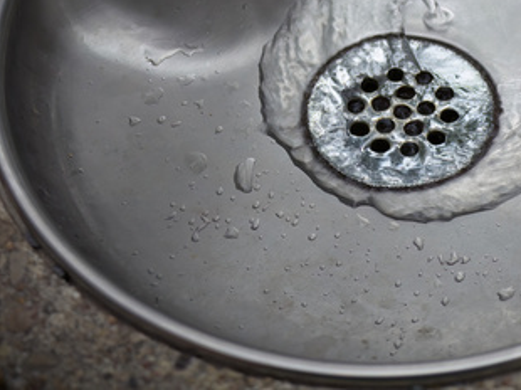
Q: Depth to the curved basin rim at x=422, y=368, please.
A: 527 mm.
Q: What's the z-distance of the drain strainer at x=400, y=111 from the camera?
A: 621 mm.
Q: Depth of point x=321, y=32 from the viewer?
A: 647 mm.
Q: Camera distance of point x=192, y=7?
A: 633 mm.
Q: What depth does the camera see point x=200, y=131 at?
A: 616 mm.
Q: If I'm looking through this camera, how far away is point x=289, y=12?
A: 650 mm.
